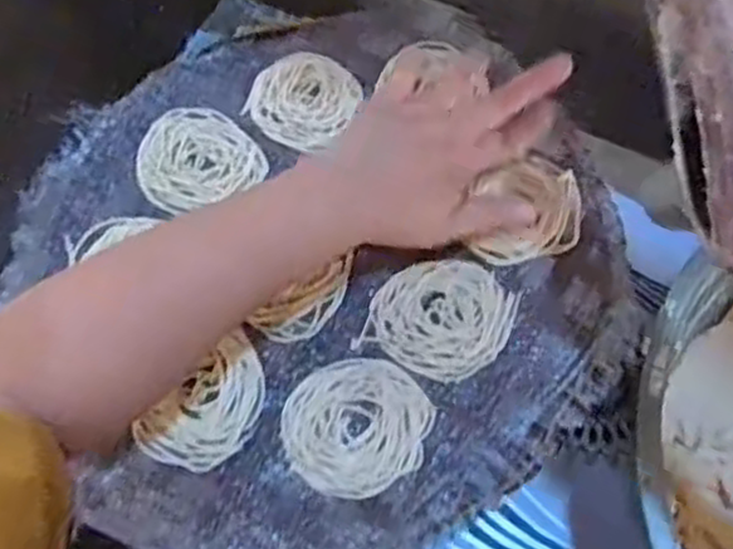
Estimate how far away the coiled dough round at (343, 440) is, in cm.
46.1
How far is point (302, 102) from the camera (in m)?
0.555
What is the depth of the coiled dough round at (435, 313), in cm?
49.2
